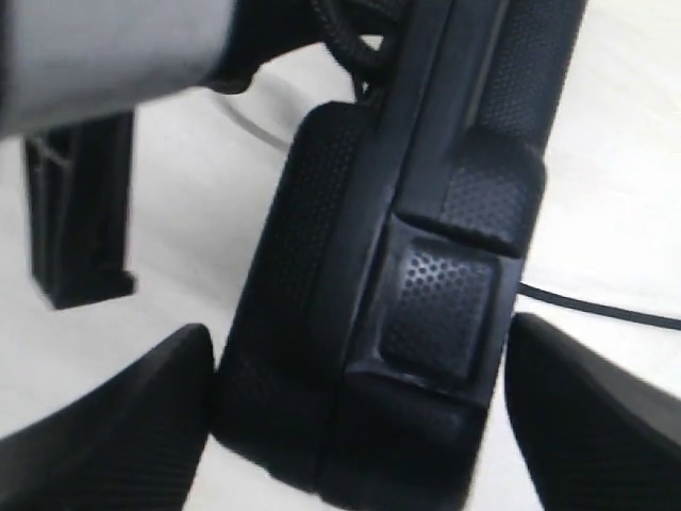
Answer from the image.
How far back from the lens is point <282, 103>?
about 0.33m
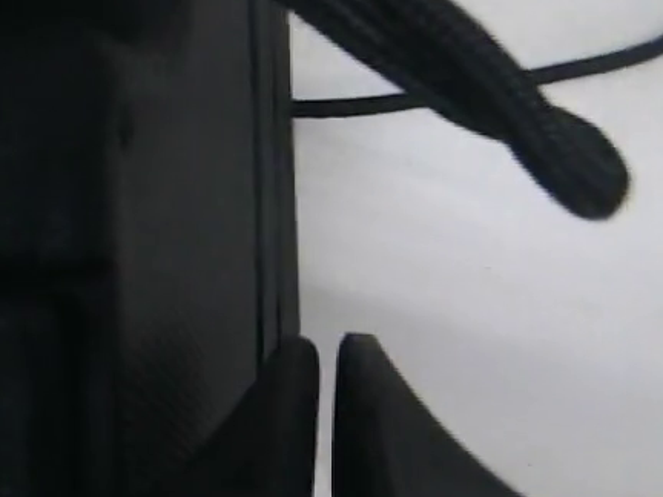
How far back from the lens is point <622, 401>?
about 0.32m
